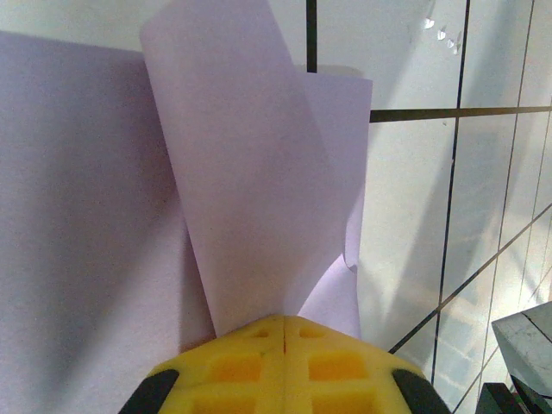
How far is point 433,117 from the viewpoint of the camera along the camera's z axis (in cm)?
13.9

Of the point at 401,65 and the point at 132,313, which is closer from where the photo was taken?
the point at 132,313

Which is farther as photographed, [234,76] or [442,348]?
[442,348]

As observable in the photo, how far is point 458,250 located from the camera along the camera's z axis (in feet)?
0.613

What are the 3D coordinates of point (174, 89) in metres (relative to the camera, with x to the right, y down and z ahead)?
(-0.018, -0.022, 0.063)

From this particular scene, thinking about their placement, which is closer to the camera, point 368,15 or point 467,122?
point 368,15

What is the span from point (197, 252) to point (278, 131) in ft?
0.109

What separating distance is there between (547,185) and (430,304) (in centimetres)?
25.5

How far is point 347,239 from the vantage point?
108 mm

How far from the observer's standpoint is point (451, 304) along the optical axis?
194 millimetres

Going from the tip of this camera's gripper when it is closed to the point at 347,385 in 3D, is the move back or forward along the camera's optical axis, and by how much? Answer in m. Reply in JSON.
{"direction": "back", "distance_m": 0.034}

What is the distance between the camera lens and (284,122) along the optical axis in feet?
0.264

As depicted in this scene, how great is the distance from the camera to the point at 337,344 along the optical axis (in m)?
0.074

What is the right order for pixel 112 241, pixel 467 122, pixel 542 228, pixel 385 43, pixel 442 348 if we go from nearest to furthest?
pixel 112 241 < pixel 385 43 < pixel 467 122 < pixel 442 348 < pixel 542 228

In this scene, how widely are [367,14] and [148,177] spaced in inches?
3.17

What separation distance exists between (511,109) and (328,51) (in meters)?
0.180

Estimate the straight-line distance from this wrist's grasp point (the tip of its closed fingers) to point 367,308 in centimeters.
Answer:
4.9

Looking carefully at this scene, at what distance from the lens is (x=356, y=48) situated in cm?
9.8

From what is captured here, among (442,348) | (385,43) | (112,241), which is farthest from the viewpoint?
(442,348)

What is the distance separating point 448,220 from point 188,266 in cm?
14.2

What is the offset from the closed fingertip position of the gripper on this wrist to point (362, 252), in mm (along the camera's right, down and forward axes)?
(30, -19, 26)

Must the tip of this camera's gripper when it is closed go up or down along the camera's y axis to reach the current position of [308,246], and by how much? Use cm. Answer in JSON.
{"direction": "up", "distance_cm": 2.4}

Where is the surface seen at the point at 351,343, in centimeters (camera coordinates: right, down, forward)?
(1.7, 2.9, 7.4)

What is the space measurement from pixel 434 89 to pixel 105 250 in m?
0.132

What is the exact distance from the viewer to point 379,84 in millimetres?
109

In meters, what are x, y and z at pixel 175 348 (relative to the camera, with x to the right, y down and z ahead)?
(-0.022, 0.030, 0.074)

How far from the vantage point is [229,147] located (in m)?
0.071
